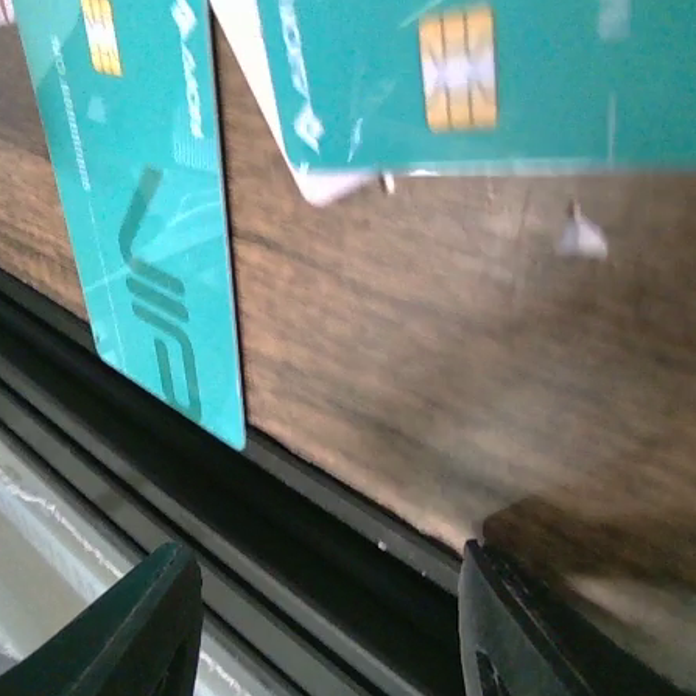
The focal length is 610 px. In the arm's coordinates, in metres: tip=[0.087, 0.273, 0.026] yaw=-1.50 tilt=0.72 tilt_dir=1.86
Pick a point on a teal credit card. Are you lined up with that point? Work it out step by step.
Teal credit card: pixel (509, 80)
Going straight down, the gripper lands at: (396, 518)
Error right in the image ~ 0.010 m
Error up in the image ~ 0.071 m
Image right, in the arm's axes = (cos(yaw), sin(yaw)) = (cos(-1.50), sin(-1.50)) = (0.071, -0.997)
Image up, in the arm's axes = (-sin(yaw), cos(yaw)) = (0.997, 0.071)
Move = error right * image right + error up * image up = 0.010 * (0.071, -0.997) + 0.071 * (0.997, 0.071) = (0.071, -0.005) m
Goal = tip + move = (0.087, 0.273) + (0.071, -0.005) = (0.158, 0.268) m
Length of the move = sqrt(0.071**2 + (-0.005)**2) = 0.071 m
Lined up (within 0.02 m)? 0.071 >= 0.02, so no
